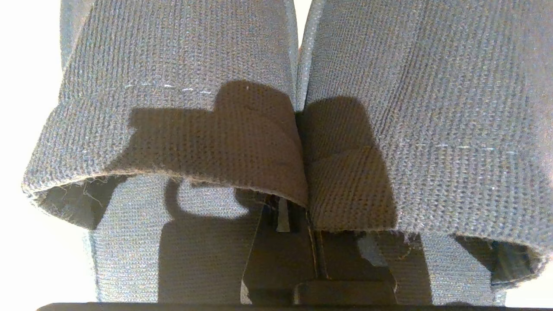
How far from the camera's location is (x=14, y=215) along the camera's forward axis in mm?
179

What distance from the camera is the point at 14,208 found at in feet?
0.59

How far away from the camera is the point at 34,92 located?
7.48 inches

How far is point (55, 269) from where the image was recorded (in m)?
0.18

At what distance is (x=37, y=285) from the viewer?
175 mm

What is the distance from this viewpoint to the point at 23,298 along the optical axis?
17.3cm

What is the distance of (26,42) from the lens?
0.19 m
